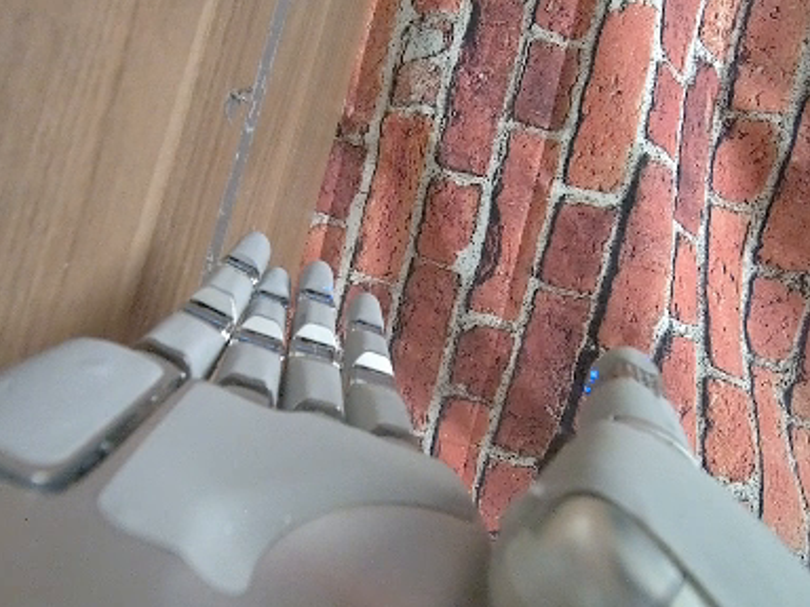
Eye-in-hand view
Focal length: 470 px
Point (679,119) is 14.2 inches above the work surface.
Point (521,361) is 10.3 inches above the work surface.
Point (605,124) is 10.9 inches above the work surface.
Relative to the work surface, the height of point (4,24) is 0.0 inches.
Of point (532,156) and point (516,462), point (516,462) is higher.
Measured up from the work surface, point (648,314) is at 14.3 inches.
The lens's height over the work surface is 4.0 inches.
